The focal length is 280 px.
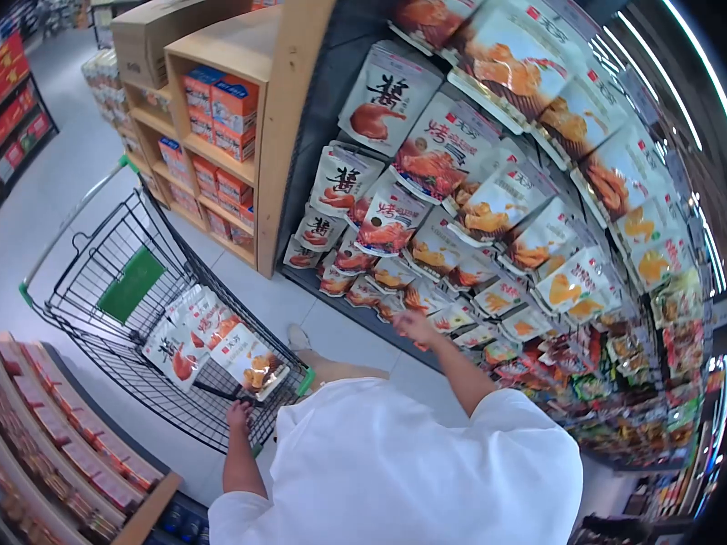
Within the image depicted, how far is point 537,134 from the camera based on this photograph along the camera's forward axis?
44.5 centimetres

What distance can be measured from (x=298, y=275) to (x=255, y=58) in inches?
43.63

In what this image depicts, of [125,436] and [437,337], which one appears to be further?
[125,436]

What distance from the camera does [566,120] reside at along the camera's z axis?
39.5 cm

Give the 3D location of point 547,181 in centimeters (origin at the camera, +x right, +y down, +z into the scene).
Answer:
(37.0, -18.2, 45.0)

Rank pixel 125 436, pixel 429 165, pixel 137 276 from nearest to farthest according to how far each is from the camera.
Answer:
pixel 429 165, pixel 137 276, pixel 125 436

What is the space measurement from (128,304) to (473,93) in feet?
3.533

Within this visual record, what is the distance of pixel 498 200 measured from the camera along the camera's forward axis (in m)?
0.576

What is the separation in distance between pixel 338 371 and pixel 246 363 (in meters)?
0.333

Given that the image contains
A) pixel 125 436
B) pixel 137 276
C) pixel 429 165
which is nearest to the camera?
pixel 429 165

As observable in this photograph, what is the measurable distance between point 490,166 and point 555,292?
1.379 ft

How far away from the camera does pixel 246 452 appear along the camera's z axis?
1.643 ft

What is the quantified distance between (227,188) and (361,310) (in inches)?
35.66

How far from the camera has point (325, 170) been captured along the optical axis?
30.39 inches

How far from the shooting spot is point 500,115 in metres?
0.377

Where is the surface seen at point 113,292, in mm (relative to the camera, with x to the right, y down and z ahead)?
(-758, 55, 600)

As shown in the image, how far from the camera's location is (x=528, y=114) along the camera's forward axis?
365 millimetres

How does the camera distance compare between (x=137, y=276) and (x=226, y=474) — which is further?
(x=137, y=276)

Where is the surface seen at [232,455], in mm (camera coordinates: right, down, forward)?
(-279, 402, 467)

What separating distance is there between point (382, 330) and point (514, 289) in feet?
2.676

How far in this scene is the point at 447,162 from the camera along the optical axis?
58.3 centimetres

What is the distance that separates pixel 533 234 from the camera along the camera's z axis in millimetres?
617

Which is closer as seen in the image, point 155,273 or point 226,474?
point 226,474
